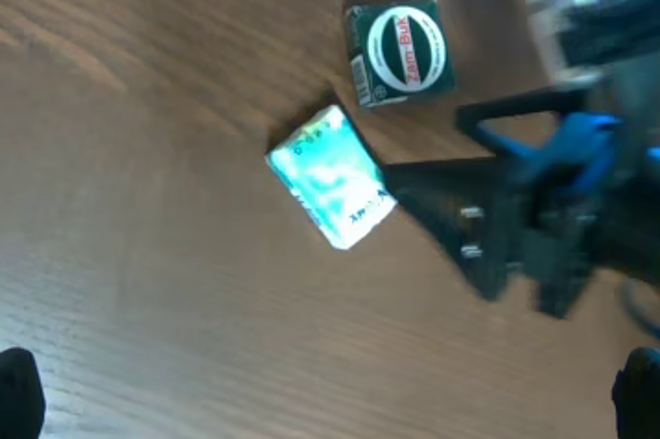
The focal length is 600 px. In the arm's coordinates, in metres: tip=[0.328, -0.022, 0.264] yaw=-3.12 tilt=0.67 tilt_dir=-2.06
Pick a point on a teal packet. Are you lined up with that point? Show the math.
Teal packet: pixel (325, 168)
Where the gripper would land if it went straight down: (152, 279)
Gap right in the image ≈ 0.094 m
Gap up in the image ≈ 0.066 m
Image right, in the arm's axes = (cos(yaw), sin(yaw)) = (cos(-3.12), sin(-3.12)) = (-1.000, -0.022)
Image up, in the arm's axes = (-sin(yaw), cos(yaw)) = (0.022, -1.000)
Move = gap right × image right + gap up × image up = 0.094 × (-1.000, -0.022) + 0.066 × (0.022, -1.000) = (-0.093, -0.068) m
Target = tip + move = (0.328, -0.022) + (-0.093, -0.068) = (0.235, -0.090) m
Distance to move = √((-0.093)² + (-0.068)²) = 0.115 m
Lined up (within 0.02 m)? 0.115 ≥ 0.02, so no
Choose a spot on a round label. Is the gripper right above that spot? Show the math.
Round label: pixel (406, 43)
Where the gripper would land if it went straight down: (152, 279)
Gap right in the image ≈ 0.152 m
Gap up in the image ≈ 0.153 m
Image right, in the arm's axes = (cos(yaw), sin(yaw)) = (cos(-3.12), sin(-3.12)) = (-1.000, -0.022)
Image up, in the arm's axes = (-sin(yaw), cos(yaw)) = (0.022, -1.000)
Move = gap right × image right + gap up × image up = 0.152 × (-1.000, -0.022) + 0.153 × (0.022, -1.000) = (-0.149, -0.156) m
Target = tip + move = (0.328, -0.022) + (-0.149, -0.156) = (0.179, -0.178) m
Distance to move = √((-0.149)² + (-0.156)²) = 0.216 m
Lined up (within 0.02 m)? 0.216 ≥ 0.02, so no
